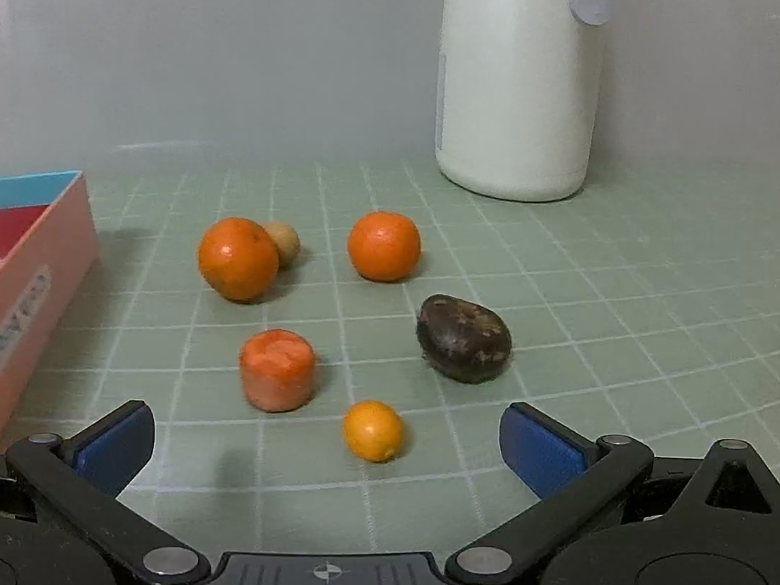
Interpolating halfway from the dark brown fruit near (463, 347) toward the small tan fruit near (284, 242), is the new point to the left or right of where you started?
Answer:
left
If the photo were rotated 180 degrees, which side would the red-lined box near (32, 285) end up on, right or left?
Answer:
right
Put a dot at the midpoint of the dark brown fruit near (463, 347) and the small tan fruit near (284, 242): is the dark brown fruit near (463, 347) to the dot's left or right?
Answer:
right
